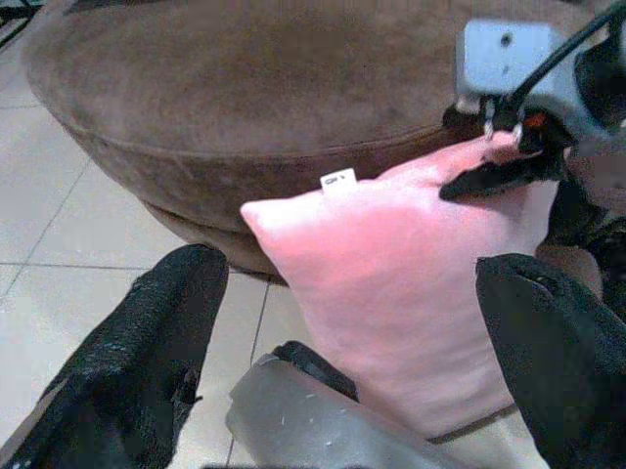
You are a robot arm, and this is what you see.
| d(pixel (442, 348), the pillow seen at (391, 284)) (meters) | 0.101 |
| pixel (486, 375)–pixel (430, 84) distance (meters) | 0.305 |
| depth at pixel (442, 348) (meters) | 0.392 |
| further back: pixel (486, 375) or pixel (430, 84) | pixel (486, 375) |
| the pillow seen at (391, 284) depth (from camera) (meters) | 0.348 |
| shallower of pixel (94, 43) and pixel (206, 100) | pixel (206, 100) |
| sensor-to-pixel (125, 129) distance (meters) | 0.413 |
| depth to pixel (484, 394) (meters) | 0.441 |
